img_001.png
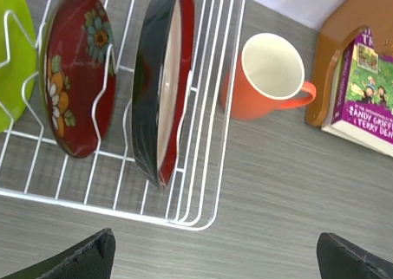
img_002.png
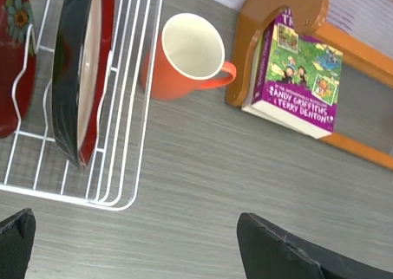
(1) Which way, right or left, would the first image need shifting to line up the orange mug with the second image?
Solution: Left
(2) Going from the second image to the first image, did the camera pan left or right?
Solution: Left
